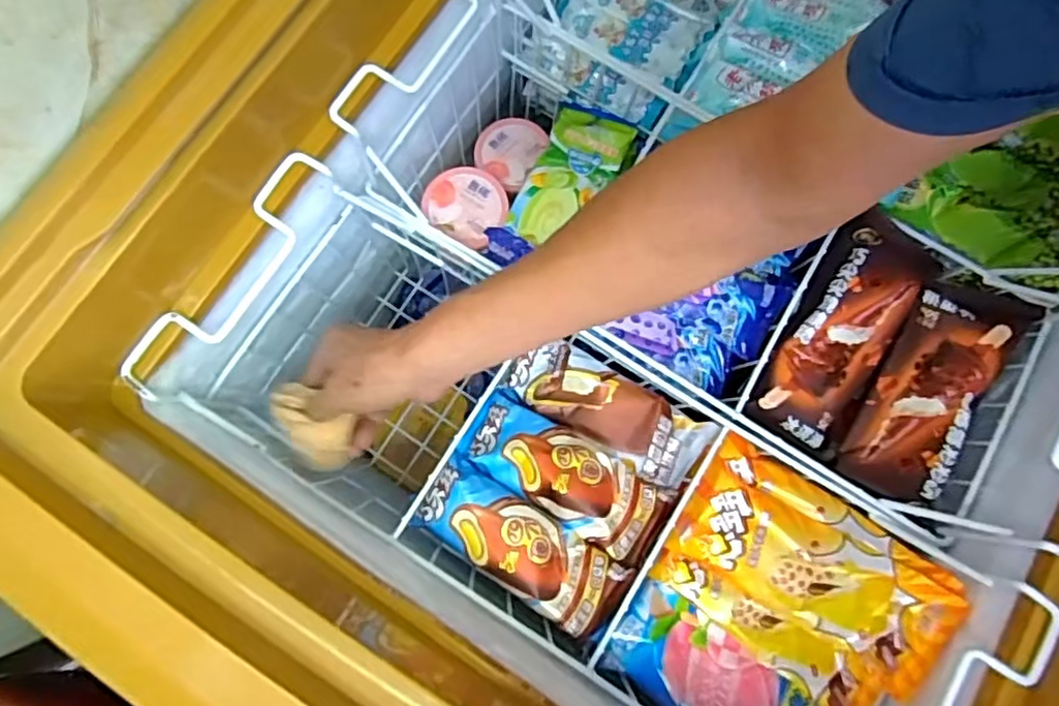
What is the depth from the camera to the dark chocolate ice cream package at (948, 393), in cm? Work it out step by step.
Edges: (990, 290), (873, 494)
Physical size across the line of sight ≈ 19.4 cm
Size in pixels = √((990 − 873)² + (494 − 290)²) = 235 px
Focal length ≈ 670 px
Distance = focal length × physical size ÷ size in pixels = 670 × 19.4 ÷ 235 = 55.3 cm
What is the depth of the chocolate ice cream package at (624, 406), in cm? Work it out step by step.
Edges: (515, 361), (696, 463)
Physical size across the line of sight ≈ 17.6 cm
Size in pixels = √((696 − 515)² + (463 − 361)²) = 208 px
Distance = focal length × physical size ÷ size in pixels = 670 × 17.6 ÷ 208 = 56.7 cm
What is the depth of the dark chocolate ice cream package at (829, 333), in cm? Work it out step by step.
Edges: (899, 229), (774, 433)
Physical size across the line of sight ≈ 19.9 cm
Size in pixels = √((899 − 774)² + (433 − 229)²) = 239 px
Distance = focal length × physical size ÷ size in pixels = 670 × 19.9 ÷ 239 = 55.8 cm
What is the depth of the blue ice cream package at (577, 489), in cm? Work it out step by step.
Edges: (474, 415), (655, 531)
Physical size across the line of sight ≈ 17.8 cm
Size in pixels = √((655 − 474)² + (531 − 415)²) = 215 px
Distance = focal length × physical size ÷ size in pixels = 670 × 17.8 ÷ 215 = 55.5 cm
